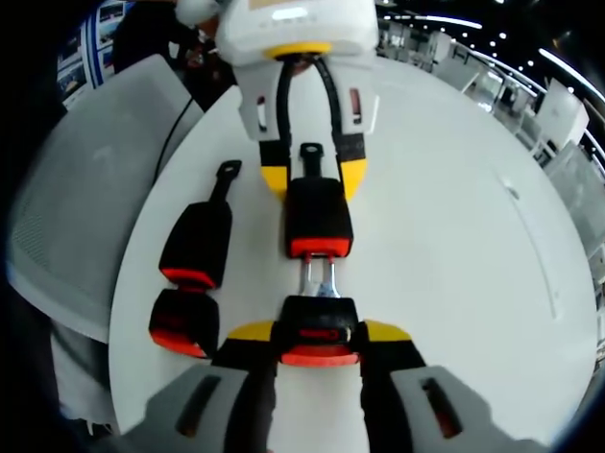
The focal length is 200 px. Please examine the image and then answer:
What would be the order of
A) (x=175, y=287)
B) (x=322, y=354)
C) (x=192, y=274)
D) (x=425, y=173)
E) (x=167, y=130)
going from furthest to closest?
1. (x=167, y=130)
2. (x=425, y=173)
3. (x=175, y=287)
4. (x=192, y=274)
5. (x=322, y=354)

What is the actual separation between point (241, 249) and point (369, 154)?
202 mm

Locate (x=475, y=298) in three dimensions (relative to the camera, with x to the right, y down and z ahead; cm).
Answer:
(16.9, 7.0, 13.5)

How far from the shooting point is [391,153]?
10.13 inches

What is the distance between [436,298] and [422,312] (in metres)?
0.021

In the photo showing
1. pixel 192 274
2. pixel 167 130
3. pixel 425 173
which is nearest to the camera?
pixel 192 274

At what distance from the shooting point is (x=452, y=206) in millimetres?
202

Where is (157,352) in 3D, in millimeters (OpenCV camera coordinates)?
(-123, 103, 112)

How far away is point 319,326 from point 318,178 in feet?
0.415

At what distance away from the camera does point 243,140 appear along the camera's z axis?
0.891 feet

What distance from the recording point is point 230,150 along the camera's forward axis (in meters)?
0.257

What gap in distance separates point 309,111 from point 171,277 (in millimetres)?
338

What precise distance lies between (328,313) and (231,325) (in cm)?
7.5

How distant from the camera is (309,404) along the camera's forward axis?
0.100 metres

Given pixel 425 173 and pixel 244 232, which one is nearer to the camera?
pixel 244 232

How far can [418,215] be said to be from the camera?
19.3cm

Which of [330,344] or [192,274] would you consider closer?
[330,344]

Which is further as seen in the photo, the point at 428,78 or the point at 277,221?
the point at 428,78

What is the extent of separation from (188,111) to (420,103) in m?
0.591

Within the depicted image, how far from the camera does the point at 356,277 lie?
156 millimetres

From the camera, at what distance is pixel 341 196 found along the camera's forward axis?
16.8 centimetres

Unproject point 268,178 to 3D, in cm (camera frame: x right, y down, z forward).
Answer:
(-2.8, -3.9, 16.3)

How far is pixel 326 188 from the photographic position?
0.566 ft
